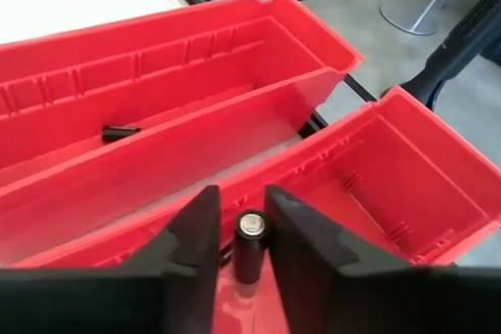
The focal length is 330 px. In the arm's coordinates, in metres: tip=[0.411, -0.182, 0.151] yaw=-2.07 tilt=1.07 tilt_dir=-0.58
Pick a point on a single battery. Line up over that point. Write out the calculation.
Single battery: at (250, 234)
Spot straight below the gripper: (196, 315)
Error right in the image ≈ 0.000 m
Error up in the image ≈ -0.014 m (measured parallel to the ground, though from here the point appears above the landing spot)
Image right, in the arm's axes = (cos(yaw), sin(yaw)) = (cos(-2.07), sin(-2.07)) = (-0.479, -0.878)
Image up, in the arm's axes = (-sin(yaw), cos(yaw)) = (0.878, -0.479)
Move = error right · image right + error up · image up = 0.000 · (-0.479, -0.878) + (-0.014) · (0.878, -0.479) = (-0.012, 0.007) m
New position = tip + move = (0.411, -0.182) + (-0.012, 0.007) = (0.399, -0.175) m
Length of the move = √((-0.012)² + 0.007²) = 0.014 m
Lined up before moving (within 0.02 m)? 0.014 < 0.02, so yes
